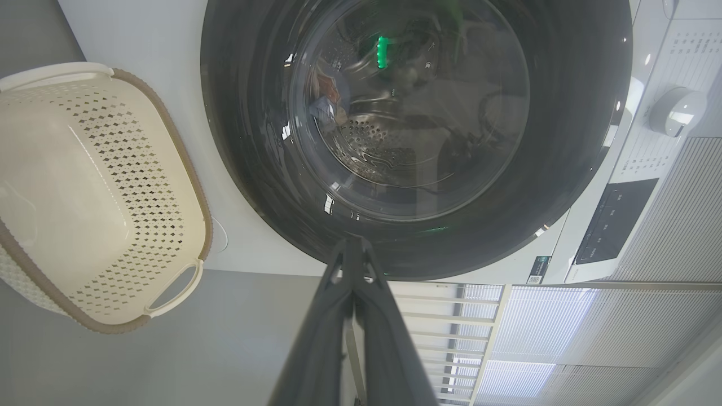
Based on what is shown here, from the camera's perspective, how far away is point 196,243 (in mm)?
448

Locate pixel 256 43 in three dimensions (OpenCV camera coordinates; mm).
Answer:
(-115, -172, 300)

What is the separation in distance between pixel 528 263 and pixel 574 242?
0.227 ft

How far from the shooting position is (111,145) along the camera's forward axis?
0.390m

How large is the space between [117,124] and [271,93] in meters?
0.236

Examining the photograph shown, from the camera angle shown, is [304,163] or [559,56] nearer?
[559,56]

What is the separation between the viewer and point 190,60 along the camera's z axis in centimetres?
34.3

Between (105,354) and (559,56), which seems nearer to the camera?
(559,56)

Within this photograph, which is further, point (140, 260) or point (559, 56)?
point (140, 260)

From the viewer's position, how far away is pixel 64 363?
1.136 ft

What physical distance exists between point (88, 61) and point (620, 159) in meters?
0.712

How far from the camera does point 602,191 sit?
0.348 metres

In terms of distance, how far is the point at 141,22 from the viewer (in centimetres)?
32.7

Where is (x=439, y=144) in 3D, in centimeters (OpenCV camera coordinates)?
(10.6, -7.2, 37.3)

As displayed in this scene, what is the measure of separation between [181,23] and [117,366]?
1.721 ft

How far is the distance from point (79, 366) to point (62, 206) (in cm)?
23.0

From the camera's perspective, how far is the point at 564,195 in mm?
317

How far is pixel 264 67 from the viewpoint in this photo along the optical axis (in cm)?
31.7

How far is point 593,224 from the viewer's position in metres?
0.376

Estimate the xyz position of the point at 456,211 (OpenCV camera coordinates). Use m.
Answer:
(0.135, 0.020, 0.389)

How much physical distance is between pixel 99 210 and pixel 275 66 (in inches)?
14.23
